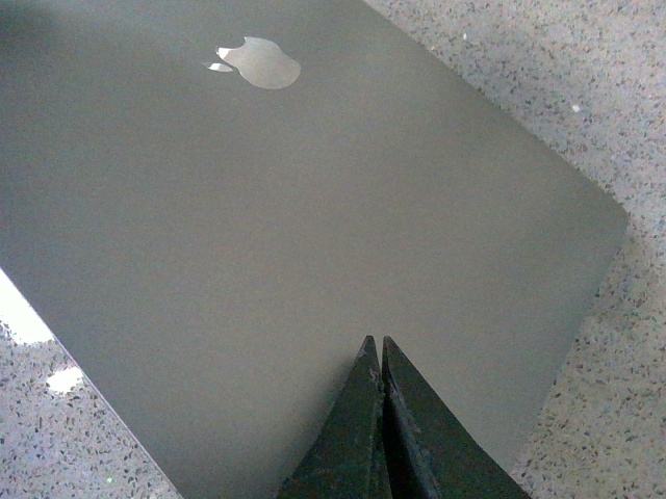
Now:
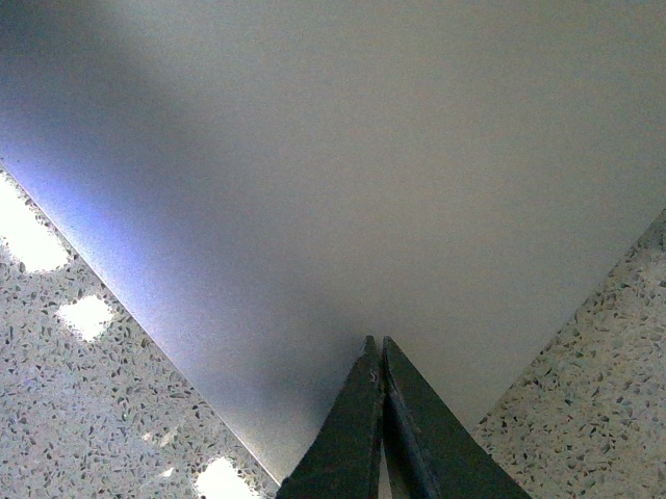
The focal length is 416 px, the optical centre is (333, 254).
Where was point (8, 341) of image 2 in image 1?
[37, 430]
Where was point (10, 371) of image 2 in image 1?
[37, 456]
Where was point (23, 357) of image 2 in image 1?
[48, 443]
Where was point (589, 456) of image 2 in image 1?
out of view
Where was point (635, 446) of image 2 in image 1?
out of view
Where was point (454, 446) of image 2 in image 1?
on the gripper
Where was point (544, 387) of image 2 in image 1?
hidden
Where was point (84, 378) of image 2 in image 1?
[100, 462]
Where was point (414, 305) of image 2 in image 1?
hidden
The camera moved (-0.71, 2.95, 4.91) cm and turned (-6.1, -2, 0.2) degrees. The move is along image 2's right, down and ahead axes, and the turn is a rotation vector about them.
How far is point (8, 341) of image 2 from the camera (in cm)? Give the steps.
Match in image 1: (37, 430)
Lens distortion: small
With the camera's turn undone = (37, 430) rotated by (6.1, 2, -0.2) degrees = (69, 377)
Shift in x = 69 - 8 = 61 px
Pixels from centre = 69 - 333 = -264 px
Depth = (focal length · move right - pixels from centre · move ahead) / shift = (416 · (-0.71) - (-264) · 4.91) / 61 = (-295.36 - (-1296.24)) / 61 = 1000.88 / 61 = 16.4 cm
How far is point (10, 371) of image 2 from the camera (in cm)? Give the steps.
Match in image 1: (37, 456)
Lens distortion: small
With the camera's turn undone = (37, 456) rotated by (6.1, 2, -0.2) degrees = (71, 401)
Shift in x = 71 - 10 = 61 px
Pixels from centre = 71 - 333 = -262 px
Depth = (focal length · move right - pixels from centre · move ahead) / shift = (416 · (-0.71) - (-262) · 4.91) / 61 = (-295.36 - (-1286.42)) / 61 = 991.06 / 61 = 16.2 cm
